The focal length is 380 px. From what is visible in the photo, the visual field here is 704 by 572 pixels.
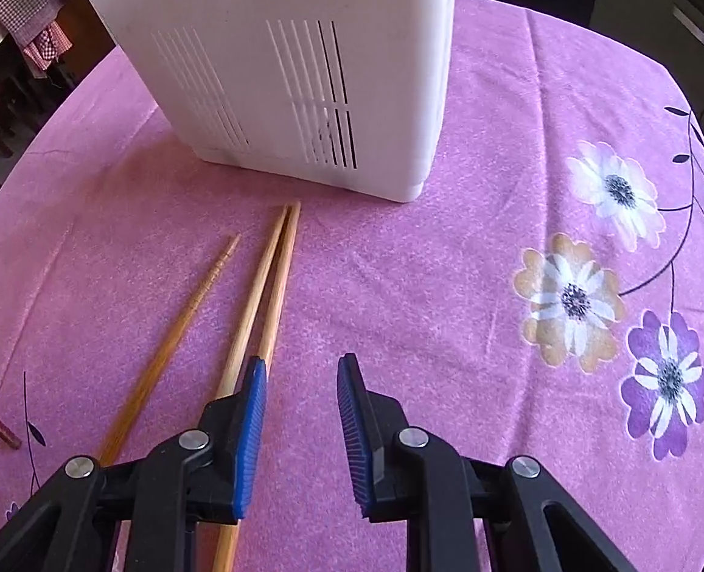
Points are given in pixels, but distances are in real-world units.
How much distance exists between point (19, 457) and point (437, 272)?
249 millimetres

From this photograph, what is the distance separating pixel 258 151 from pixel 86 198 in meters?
0.134

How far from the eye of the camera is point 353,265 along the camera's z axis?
0.166m

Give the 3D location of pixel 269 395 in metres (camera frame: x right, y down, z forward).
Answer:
(-0.033, 0.045, 0.146)

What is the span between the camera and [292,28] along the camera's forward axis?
9.6 centimetres

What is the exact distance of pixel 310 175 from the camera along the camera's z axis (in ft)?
0.577

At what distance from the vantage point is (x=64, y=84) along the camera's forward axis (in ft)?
4.678

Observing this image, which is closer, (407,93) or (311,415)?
(407,93)

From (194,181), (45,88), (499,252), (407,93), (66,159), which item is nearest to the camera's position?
(407,93)

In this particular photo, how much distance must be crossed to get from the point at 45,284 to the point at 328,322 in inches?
7.09

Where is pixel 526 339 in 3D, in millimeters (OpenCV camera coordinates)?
(76, 23, 148)

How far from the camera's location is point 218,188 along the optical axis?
0.622 ft

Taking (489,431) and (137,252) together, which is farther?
(137,252)

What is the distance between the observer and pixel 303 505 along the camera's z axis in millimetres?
128

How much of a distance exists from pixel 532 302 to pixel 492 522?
108 millimetres

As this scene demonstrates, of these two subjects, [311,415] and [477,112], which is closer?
[311,415]

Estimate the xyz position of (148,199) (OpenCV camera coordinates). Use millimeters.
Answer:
(-118, -51, 192)

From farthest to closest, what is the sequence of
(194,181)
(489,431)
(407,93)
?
(194,181) → (489,431) → (407,93)

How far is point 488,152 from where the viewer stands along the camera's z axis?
7.36 inches

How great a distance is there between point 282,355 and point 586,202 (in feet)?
0.572

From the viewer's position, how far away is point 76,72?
3.098ft

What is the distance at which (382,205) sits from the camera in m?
0.177

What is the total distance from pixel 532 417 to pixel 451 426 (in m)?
0.035
